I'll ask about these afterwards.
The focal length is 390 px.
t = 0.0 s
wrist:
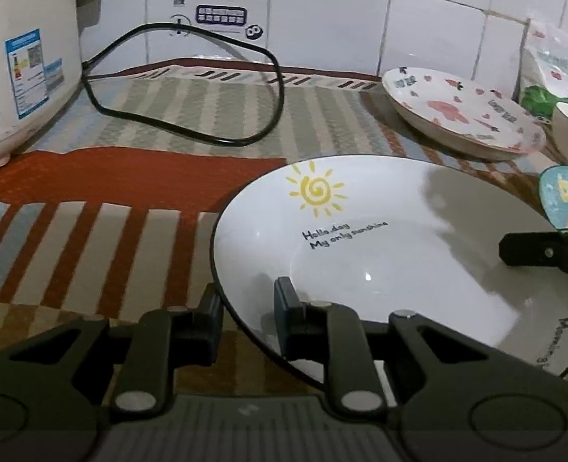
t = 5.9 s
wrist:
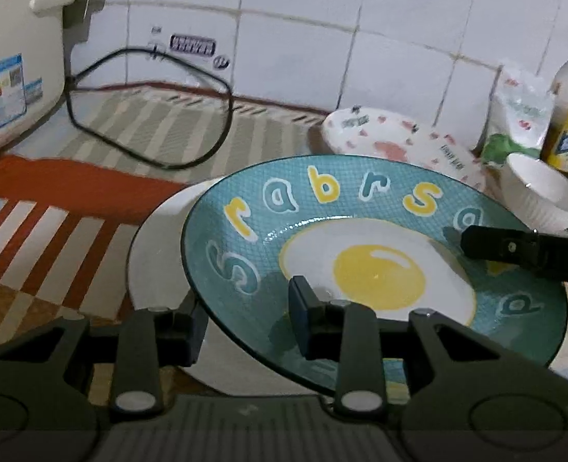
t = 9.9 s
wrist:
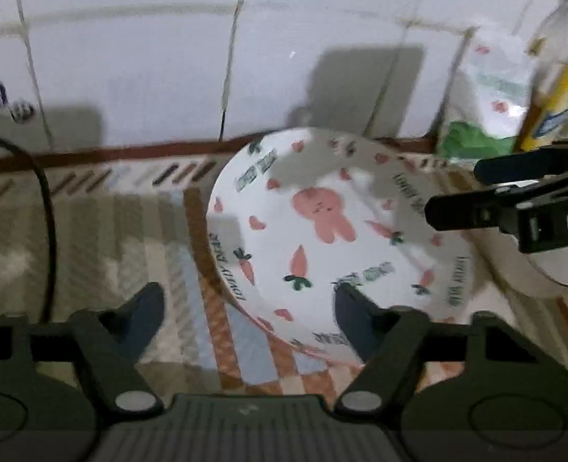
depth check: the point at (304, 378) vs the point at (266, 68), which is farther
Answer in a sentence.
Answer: From the camera's viewpoint, the farther of the point at (304, 378) and the point at (266, 68) is the point at (266, 68).
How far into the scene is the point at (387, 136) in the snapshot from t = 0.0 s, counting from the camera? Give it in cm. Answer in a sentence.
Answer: The range from the camera to the point at (387, 136) in the snapshot from t = 0.0 s is 36.0cm.
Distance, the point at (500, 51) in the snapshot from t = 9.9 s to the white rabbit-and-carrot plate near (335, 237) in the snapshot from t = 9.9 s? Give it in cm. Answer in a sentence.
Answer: The segment joining the point at (500, 51) in the snapshot from t = 9.9 s and the white rabbit-and-carrot plate near (335, 237) in the snapshot from t = 9.9 s has a length of 27.0cm.
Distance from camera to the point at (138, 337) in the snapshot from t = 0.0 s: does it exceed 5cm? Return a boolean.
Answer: True
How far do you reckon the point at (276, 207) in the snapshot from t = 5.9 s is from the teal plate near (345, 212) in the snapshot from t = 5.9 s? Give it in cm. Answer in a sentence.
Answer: From the point at (276, 207) in the snapshot from t = 5.9 s to the teal plate near (345, 212) in the snapshot from t = 5.9 s it is 4.8cm.
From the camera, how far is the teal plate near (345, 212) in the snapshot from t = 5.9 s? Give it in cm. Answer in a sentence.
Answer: The camera's distance to the teal plate near (345, 212) in the snapshot from t = 5.9 s comes out to 25.2cm.
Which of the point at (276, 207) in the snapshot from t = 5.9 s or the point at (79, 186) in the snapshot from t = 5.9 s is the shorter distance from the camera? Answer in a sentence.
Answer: Looking at the point at (276, 207) in the snapshot from t = 5.9 s and the point at (79, 186) in the snapshot from t = 5.9 s, what sits nearer the lens is the point at (276, 207) in the snapshot from t = 5.9 s.
